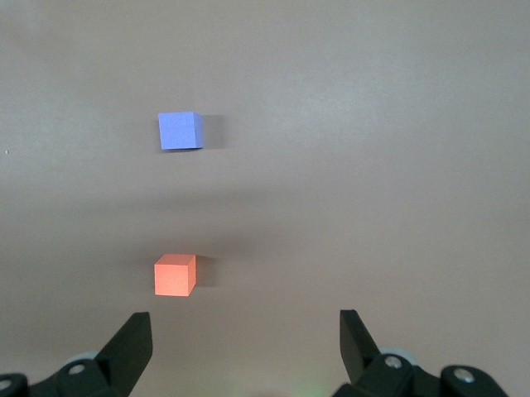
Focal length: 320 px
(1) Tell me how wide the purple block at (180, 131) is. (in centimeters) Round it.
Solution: 7 cm
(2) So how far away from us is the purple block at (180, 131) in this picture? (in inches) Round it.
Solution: 21 in
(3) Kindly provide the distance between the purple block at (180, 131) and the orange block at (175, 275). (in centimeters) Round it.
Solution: 26 cm
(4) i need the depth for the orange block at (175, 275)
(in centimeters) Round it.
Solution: 58 cm
